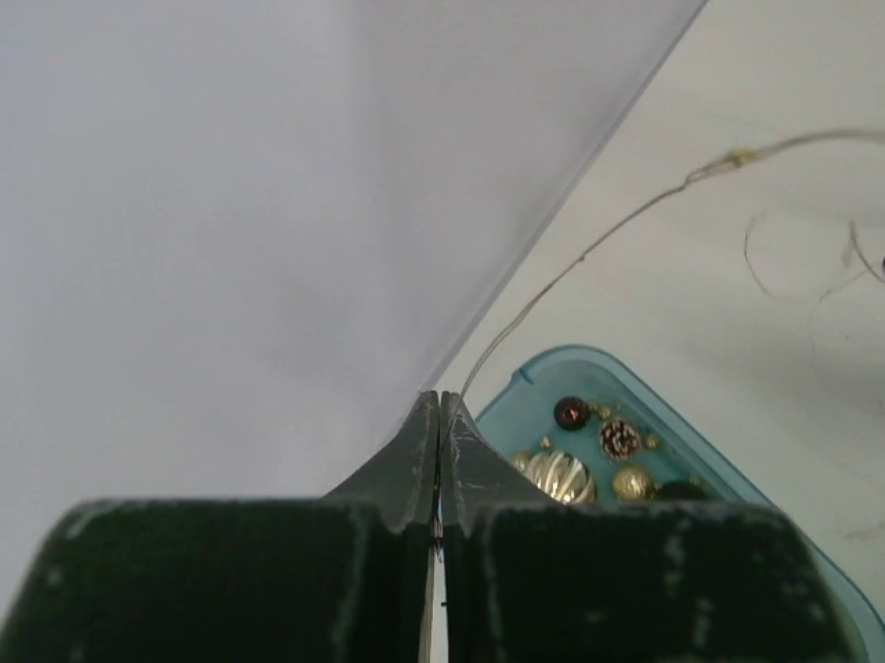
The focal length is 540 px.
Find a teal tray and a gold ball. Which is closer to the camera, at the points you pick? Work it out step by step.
Teal tray: at (515, 421), depth ≈ 57.0 cm
Gold ball: at (631, 482), depth ≈ 49.7 cm
Compare the depths: 49.7 < 57.0
Answer: gold ball
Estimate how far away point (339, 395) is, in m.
0.66
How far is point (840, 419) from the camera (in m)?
0.45
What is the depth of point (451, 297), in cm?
67.7
